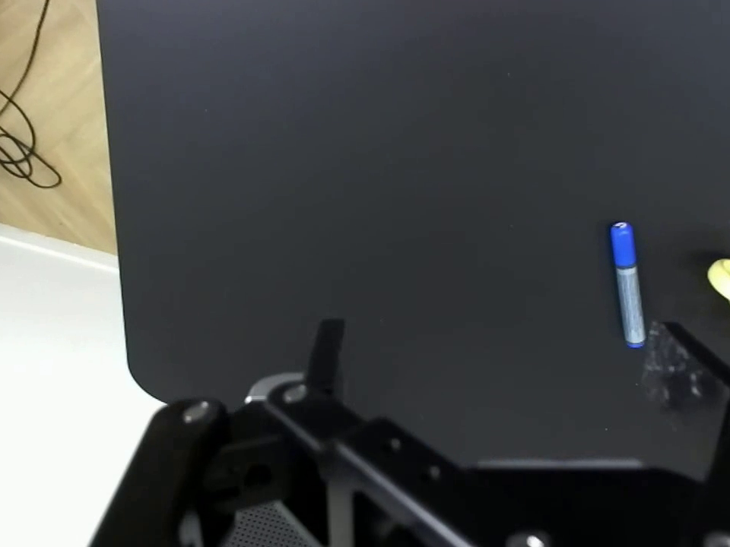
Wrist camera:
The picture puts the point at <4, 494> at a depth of 119.2 centimetres.
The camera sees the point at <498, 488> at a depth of 8.1 centimetres.
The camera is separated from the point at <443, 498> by 7.8 centimetres.
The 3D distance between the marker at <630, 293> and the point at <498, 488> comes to 47.0 centimetres.
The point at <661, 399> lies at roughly 14.8 centimetres from the camera.
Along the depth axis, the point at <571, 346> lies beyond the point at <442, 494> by 47.5 centimetres.
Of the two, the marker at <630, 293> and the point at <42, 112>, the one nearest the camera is the marker at <630, 293>.
